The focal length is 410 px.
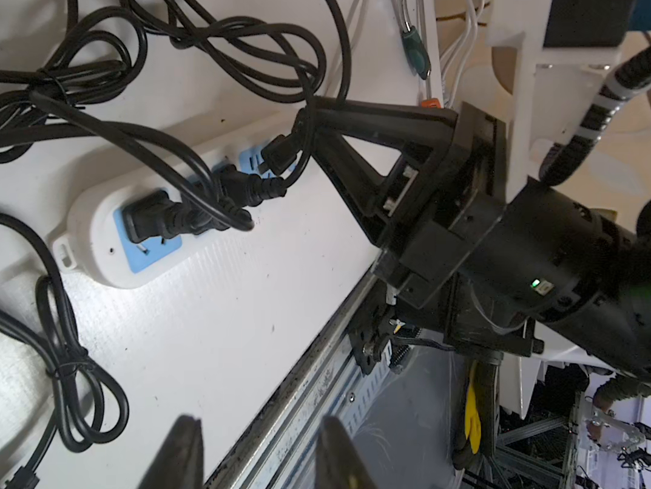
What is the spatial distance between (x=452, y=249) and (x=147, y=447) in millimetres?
213

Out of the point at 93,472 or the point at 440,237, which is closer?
the point at 440,237

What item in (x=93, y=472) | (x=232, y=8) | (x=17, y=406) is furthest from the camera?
(x=232, y=8)

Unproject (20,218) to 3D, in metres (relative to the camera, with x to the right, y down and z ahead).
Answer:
(-0.144, -0.011, 0.171)

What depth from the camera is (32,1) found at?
0.16 meters

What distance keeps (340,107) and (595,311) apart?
0.502ft

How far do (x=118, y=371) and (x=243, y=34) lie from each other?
209 mm

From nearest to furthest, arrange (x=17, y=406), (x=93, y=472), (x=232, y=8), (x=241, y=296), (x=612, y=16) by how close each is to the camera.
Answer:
(x=612, y=16) → (x=17, y=406) → (x=93, y=472) → (x=232, y=8) → (x=241, y=296)

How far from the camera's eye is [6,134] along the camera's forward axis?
0.14 m

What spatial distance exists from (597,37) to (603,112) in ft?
0.10

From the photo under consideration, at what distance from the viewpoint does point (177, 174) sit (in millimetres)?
154

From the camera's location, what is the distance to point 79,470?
0.21 m

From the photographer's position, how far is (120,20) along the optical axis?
0.641ft

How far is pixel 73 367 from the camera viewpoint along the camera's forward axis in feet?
0.64

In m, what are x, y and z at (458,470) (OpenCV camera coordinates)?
(0.229, 0.376, 0.820)

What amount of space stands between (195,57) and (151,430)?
224 mm

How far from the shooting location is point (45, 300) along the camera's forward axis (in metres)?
0.18

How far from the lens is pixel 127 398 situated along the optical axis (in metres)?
0.22

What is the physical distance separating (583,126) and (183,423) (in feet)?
0.62

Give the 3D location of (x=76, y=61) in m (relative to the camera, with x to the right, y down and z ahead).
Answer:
(-0.126, -0.086, 0.181)

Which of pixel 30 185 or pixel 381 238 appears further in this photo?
pixel 381 238

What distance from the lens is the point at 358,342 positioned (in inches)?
17.83
